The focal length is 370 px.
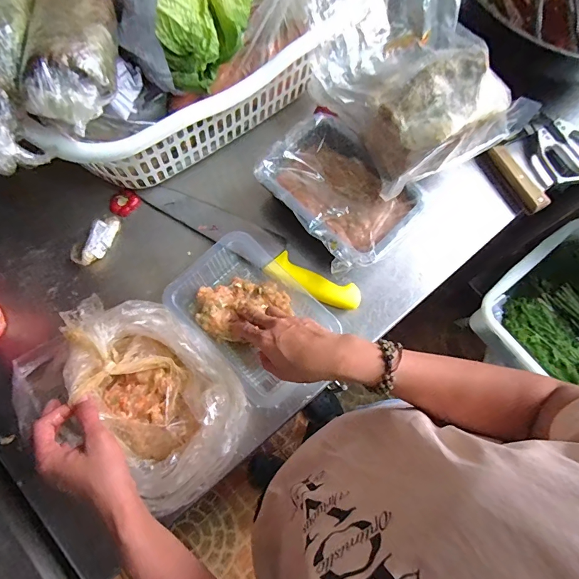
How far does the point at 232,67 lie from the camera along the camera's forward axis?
1.553 ft

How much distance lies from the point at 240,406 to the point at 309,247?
248 millimetres

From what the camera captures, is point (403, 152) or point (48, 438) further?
point (403, 152)

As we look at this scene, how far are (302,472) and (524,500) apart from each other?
0.23m

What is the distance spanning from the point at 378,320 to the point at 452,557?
0.34 m

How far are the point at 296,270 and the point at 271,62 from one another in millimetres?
246

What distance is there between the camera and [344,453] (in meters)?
0.35

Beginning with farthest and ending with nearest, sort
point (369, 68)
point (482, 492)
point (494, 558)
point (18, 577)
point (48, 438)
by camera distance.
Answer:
1. point (369, 68)
2. point (18, 577)
3. point (48, 438)
4. point (482, 492)
5. point (494, 558)

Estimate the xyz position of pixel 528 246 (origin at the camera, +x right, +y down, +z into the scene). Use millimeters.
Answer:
(709, -119, 1165)

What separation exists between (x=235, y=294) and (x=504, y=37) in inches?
19.29

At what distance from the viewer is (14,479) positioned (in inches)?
16.59

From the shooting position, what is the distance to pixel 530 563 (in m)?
0.16

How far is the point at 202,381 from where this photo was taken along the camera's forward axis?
0.42 metres

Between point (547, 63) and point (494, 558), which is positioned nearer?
point (494, 558)

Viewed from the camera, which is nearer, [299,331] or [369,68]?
[299,331]

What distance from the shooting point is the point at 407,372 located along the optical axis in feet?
1.21

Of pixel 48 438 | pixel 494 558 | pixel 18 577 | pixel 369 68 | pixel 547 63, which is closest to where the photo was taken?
pixel 494 558

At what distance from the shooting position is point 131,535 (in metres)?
0.29

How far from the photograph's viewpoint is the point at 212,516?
3.595 ft

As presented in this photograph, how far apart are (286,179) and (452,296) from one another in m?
0.99

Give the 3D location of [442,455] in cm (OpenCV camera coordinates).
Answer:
(9.9, 10.9, 23.8)

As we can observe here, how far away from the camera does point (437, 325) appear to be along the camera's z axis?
133.5 cm

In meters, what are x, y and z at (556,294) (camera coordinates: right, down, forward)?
(0.586, 0.018, 0.854)
